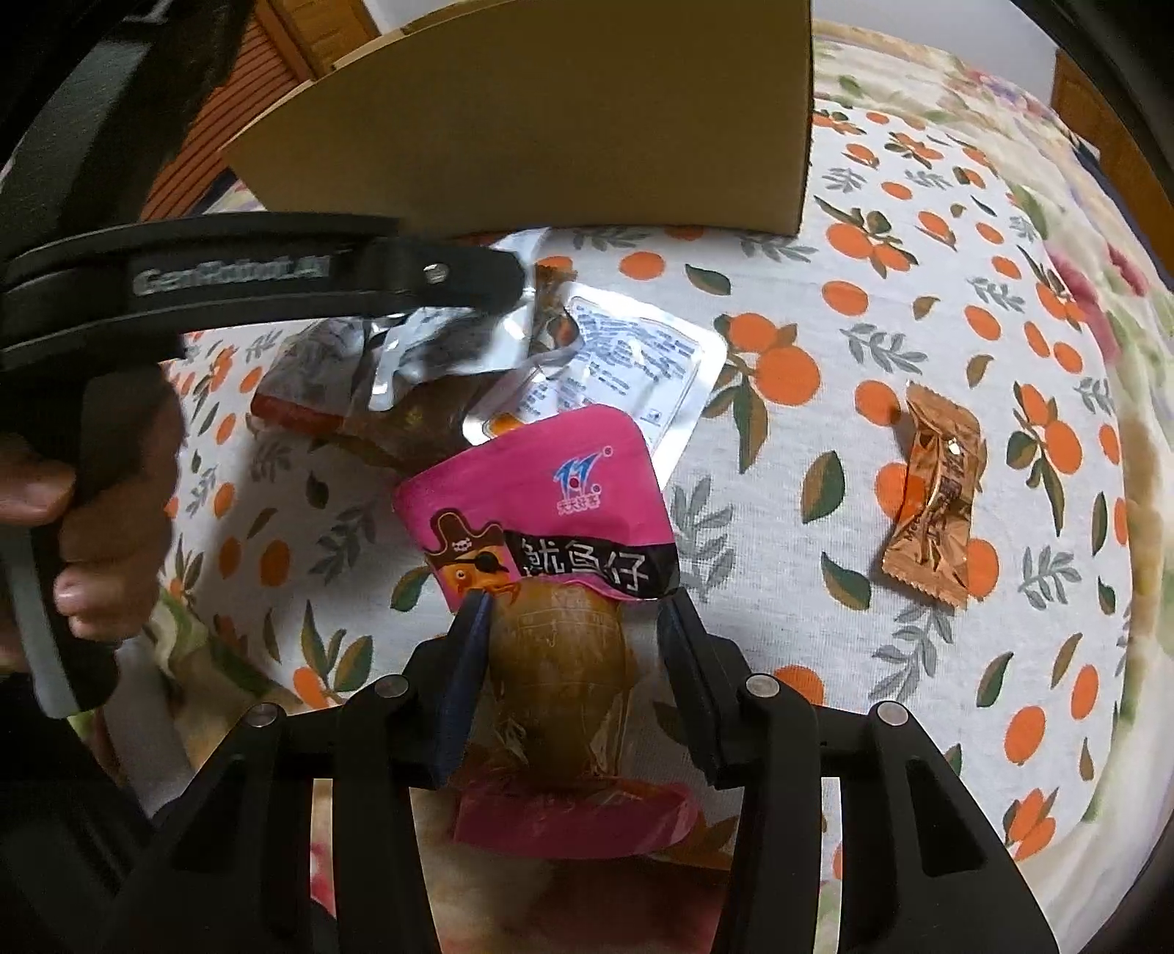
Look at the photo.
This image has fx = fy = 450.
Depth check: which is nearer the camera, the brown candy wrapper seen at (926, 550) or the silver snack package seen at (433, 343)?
the brown candy wrapper
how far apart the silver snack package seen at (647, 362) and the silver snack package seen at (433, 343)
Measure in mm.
73 millimetres
